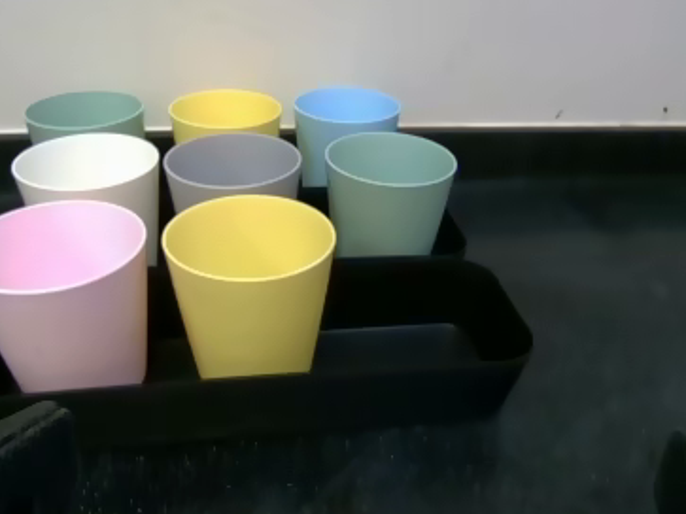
Prompt: Work out how far the white wall @ (501, 17) is from the camera's viewpoint. A rough figure will do.
Response: 46 cm.

Prompt: What's the depth of the dark tabletop @ (671, 282) in this frame? A rough figure will do.
Response: 41 cm.

Prompt: Calculate the distance from the white wall @ (501, 17) to the black tray @ (471, 386). A rough figure will do.
Response: 31 cm.

Prompt: Looking at this photo, would you say the black tray @ (471, 386) is nearer to the camera than the spot at pixel (324, 53)?
Response: Yep.

Prompt: Would you say the pink cup @ (53, 293) sits under 11 cm away from the camera?
Response: Nope.

Prompt: The spot at pixel (533, 225) closer than the spot at pixel (463, 409)?
Response: Nope.

